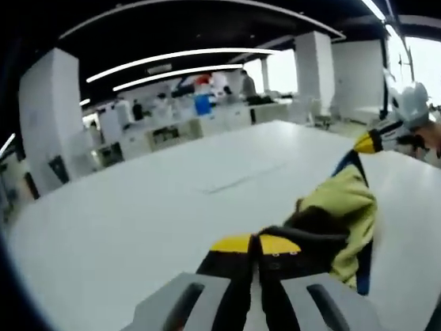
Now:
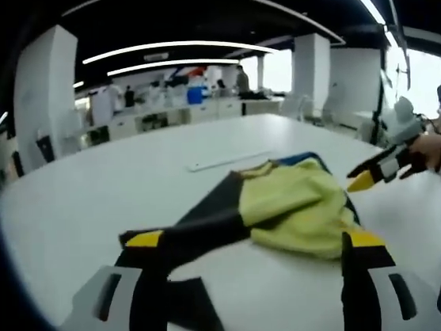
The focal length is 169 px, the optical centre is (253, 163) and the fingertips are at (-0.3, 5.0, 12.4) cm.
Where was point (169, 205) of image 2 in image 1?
[187, 233]
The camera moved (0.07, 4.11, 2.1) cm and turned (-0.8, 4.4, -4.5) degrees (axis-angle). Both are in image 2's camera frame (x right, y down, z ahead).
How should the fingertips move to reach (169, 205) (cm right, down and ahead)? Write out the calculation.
In image 1: (187, 233)
Lens distortion: too large to triangulate
Depth: about 29.1 cm
Right of the camera: about -16.3 cm
Down from the camera: about 8.2 cm
Offset = (right, down, depth) - fingertips = (-16.3, 8.2, 29.1) - (-0.3, 5.0, 12.4) = (-16.0, 3.2, 16.7) cm
Between the fingers? no
